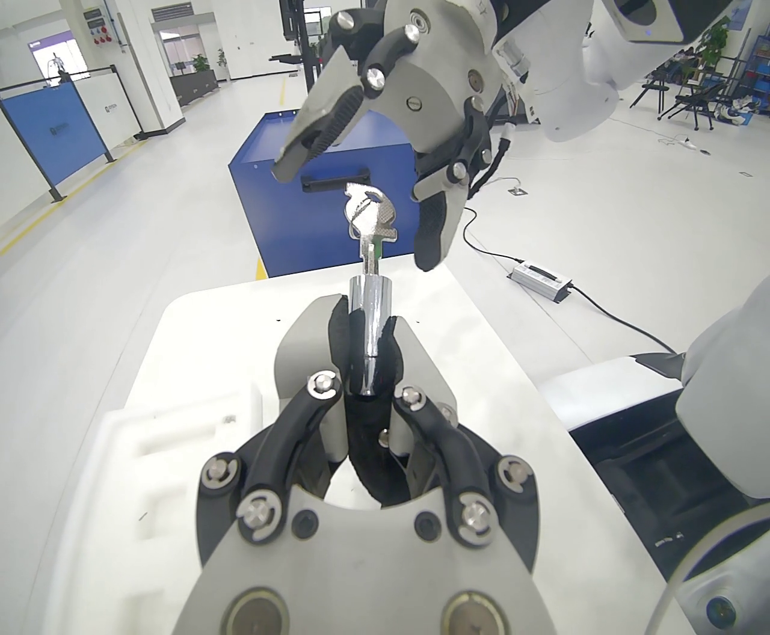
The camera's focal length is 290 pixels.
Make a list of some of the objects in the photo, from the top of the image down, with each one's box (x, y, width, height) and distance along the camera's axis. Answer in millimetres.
- green potted plant: [192, 54, 19, 18]; 5262 mm
- blue metal cabinet: [229, 111, 190, 166]; 637 mm
- silver power adapter: [508, 260, 64, 43]; 1382 mm
- white foam tray: [43, 386, 219, 249]; 254 mm

